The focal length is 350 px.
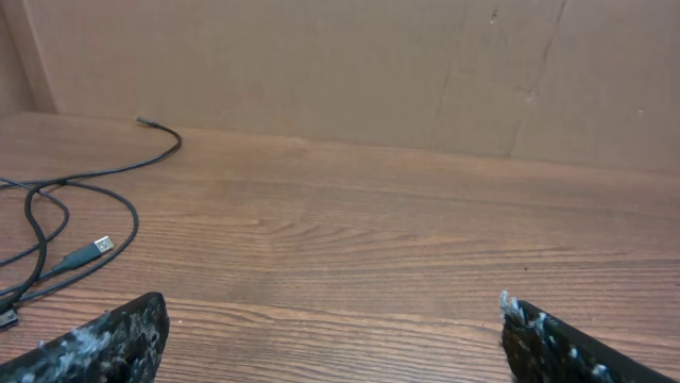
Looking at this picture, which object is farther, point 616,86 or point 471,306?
point 616,86

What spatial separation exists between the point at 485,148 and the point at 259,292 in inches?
19.28

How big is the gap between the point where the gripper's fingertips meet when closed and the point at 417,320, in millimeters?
232

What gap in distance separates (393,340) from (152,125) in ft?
1.792

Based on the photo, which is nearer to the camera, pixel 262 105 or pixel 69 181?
pixel 69 181

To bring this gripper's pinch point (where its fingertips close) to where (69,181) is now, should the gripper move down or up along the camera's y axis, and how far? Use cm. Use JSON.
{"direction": "up", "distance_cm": 4.8}

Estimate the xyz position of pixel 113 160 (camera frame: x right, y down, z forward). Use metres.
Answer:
(-0.326, -0.046, 0.490)

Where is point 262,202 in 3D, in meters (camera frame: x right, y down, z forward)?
(-0.098, 0.013, 0.435)

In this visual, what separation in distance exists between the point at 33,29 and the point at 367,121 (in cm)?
55.0

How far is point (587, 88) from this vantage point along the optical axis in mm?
569

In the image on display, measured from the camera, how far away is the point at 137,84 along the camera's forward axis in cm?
57.8

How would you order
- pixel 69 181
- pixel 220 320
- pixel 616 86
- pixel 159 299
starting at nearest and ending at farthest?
1. pixel 159 299
2. pixel 220 320
3. pixel 69 181
4. pixel 616 86

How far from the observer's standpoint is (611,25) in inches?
20.48

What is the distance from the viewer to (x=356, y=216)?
429mm

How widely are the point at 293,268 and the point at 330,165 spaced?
23.0 centimetres

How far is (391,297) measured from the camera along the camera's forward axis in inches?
12.74

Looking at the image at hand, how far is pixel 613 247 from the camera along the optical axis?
1.397 ft

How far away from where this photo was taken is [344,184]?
1.619ft

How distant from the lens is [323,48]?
54.4 cm

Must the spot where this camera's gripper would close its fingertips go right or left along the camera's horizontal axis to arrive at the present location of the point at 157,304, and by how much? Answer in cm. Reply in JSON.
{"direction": "left", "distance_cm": 4.8}

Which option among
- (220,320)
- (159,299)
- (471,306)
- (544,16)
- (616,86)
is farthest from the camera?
(616,86)

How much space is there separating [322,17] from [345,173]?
0.787 feet

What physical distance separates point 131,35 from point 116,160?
0.207m

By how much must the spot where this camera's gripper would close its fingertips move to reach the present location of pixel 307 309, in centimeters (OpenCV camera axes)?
(-2.9, 6.8, 20.7)

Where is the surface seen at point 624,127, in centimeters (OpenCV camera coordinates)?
(49.9, -11.5, 60.2)

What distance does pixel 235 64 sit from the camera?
1.832 feet

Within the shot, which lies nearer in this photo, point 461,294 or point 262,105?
point 461,294
